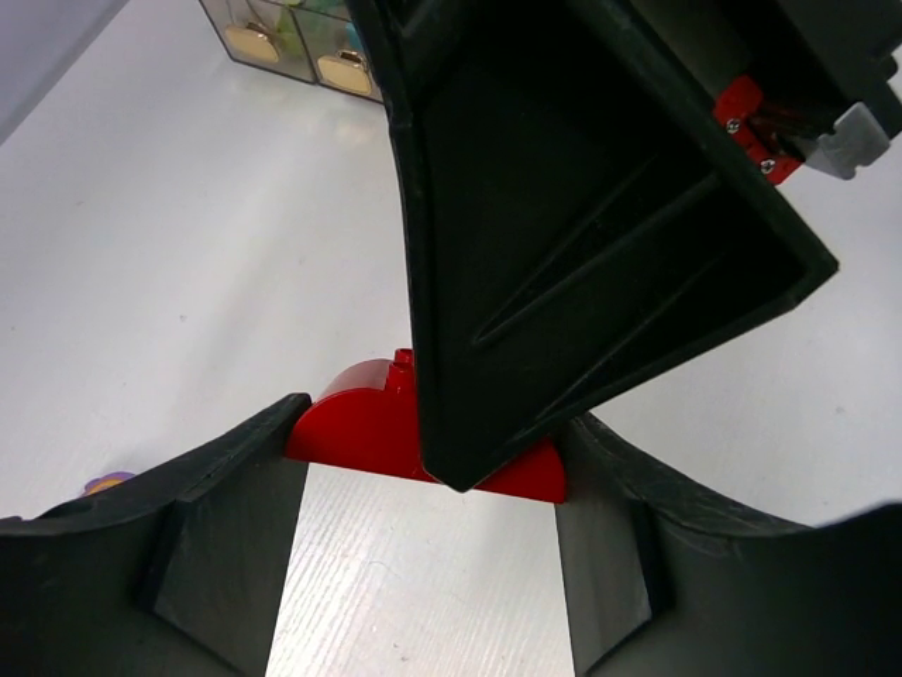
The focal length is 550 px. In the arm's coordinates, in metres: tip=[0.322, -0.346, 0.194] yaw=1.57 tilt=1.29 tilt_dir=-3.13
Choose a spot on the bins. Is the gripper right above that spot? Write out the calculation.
Bins: at (289, 43)
Where the gripper would land: (425, 409)
Offset right in the picture ~ -0.112 m
Offset up in the picture ~ 0.305 m
Picture right, in the arm's axes = (cos(yaw), sin(yaw)) = (cos(1.57), sin(1.57)) = (0.001, 1.000)
Picture up, in the arm's axes = (-sin(yaw), cos(yaw)) = (-1.000, 0.001)
Move = offset right * picture right + offset up * picture up = -0.112 * (0.001, 1.000) + 0.305 * (-1.000, 0.001) = (-0.305, -0.112) m
Goal = tip + move = (0.322, -0.346) + (-0.305, -0.112) = (0.017, -0.458) m
Length of the move = sqrt((-0.305)**2 + (-0.112)**2) = 0.325 m
Lined up (within 0.02 m)? 0.325 >= 0.02, so no
